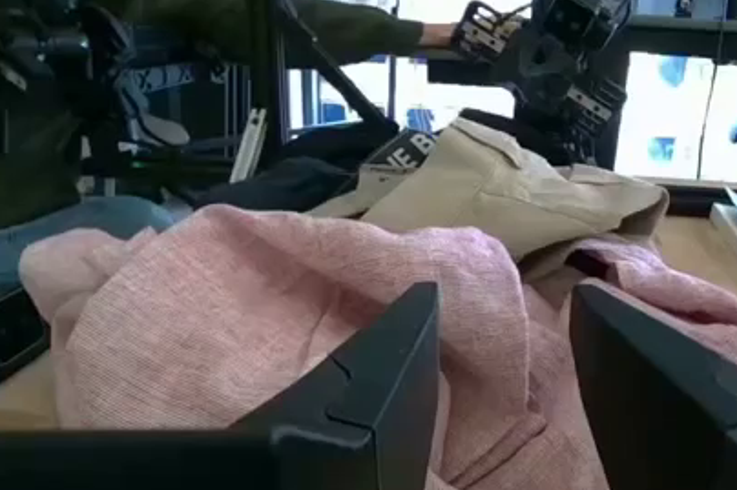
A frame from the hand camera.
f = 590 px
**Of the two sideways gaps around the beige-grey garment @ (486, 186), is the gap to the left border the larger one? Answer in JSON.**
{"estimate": "yes"}

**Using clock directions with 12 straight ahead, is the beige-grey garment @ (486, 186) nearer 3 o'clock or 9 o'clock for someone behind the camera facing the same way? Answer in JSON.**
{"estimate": "3 o'clock"}

